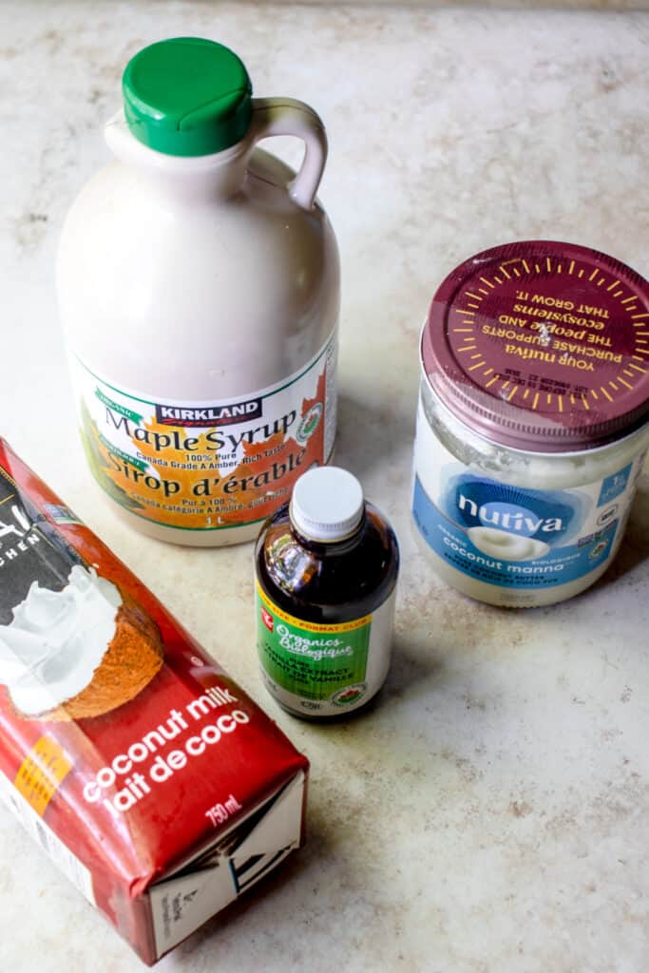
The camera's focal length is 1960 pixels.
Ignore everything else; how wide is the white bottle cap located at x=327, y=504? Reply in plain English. Measured across, the white bottle cap located at x=327, y=504 comes to 28 millimetres.
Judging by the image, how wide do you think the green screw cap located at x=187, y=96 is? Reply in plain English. The physical width of the green screw cap located at x=187, y=96 comes out to 48 millimetres.
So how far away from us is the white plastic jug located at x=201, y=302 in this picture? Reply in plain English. The photo places the white plastic jug located at x=201, y=302 at a depth of 748 millimetres.
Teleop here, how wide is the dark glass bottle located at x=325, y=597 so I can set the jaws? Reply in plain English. Side to side, the width of the dark glass bottle located at x=325, y=597 is about 52 millimetres.
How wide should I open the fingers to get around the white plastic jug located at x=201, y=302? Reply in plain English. To fit around the white plastic jug located at x=201, y=302, the fingers should spread 107 millimetres.
